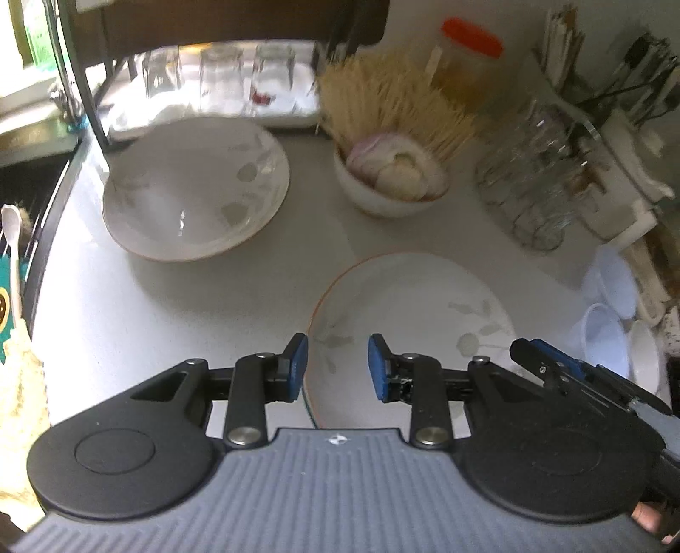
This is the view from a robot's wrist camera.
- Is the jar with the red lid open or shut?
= The jar is shut, with its red lid on.
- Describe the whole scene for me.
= A black and grey gripper with blue-padded fingers reaches over a white counter holding two pale dishes with a leaf pattern. Behind them are a white bowl, a bundle of thin straw-coloured strands, some clear glasses and a jar with a red lid. Cups, a wire rack and utensils crowd the right side, and a yellow cloth is at the left edge.
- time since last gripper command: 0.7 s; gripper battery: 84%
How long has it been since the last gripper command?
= It has been 0.7 s since the last gripper command.
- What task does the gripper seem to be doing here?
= Handling dishes on a counter
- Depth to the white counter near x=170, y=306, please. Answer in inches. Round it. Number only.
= 10
